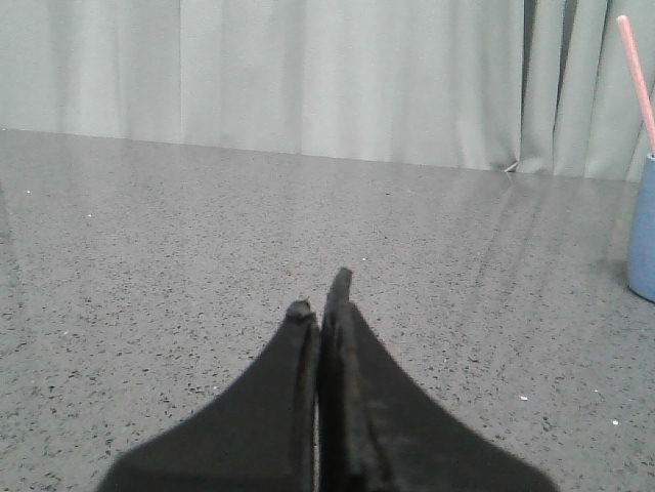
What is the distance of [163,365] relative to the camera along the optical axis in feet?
0.873

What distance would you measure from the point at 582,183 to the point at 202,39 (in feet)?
1.972

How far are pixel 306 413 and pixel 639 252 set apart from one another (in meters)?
0.393

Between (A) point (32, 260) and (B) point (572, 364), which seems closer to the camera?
(B) point (572, 364)

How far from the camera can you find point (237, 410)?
0.224 ft

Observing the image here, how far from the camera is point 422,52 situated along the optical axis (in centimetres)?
73.3

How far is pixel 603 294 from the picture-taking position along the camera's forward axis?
0.394 meters

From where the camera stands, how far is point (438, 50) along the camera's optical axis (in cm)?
73.1

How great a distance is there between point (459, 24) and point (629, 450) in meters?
0.621

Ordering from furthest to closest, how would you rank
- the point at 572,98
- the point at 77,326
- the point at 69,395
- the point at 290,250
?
the point at 572,98, the point at 290,250, the point at 77,326, the point at 69,395

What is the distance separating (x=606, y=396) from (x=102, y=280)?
1.050 feet

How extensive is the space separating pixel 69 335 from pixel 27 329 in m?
0.025

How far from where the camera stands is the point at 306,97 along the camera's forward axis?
2.495 feet

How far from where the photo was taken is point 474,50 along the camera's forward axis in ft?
2.394

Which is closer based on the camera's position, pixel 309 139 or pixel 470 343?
pixel 470 343

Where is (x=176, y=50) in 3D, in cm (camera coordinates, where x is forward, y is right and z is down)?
(73.6, -22.1, -25.1)

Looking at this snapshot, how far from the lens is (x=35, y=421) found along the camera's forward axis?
0.222 meters

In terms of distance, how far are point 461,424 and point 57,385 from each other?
0.237 metres

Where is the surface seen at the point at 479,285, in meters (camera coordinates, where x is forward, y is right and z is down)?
(0.391, 0.117, 0.048)

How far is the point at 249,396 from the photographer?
73 mm

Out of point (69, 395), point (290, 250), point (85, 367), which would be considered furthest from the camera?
point (290, 250)

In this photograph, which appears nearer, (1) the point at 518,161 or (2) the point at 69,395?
(2) the point at 69,395

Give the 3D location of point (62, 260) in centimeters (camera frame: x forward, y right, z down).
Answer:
(37.3, -19.6, 2.8)
